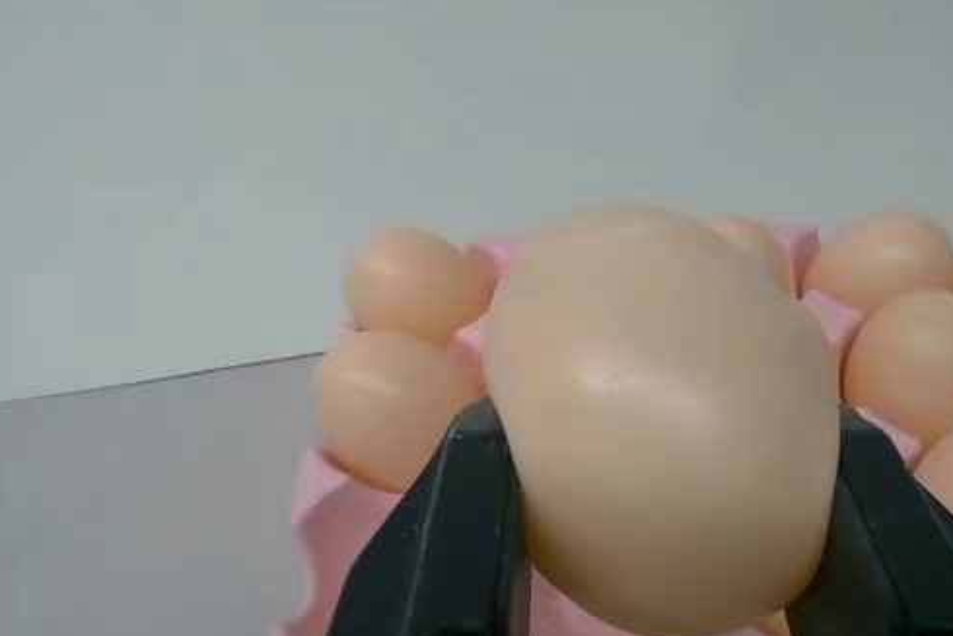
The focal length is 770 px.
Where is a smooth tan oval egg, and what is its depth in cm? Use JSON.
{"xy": [660, 378], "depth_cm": 7.2}
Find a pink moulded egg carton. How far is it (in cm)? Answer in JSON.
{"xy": [341, 512], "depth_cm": 17.6}
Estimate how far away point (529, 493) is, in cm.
7.6
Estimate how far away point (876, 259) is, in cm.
22.4
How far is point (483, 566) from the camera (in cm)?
6.4
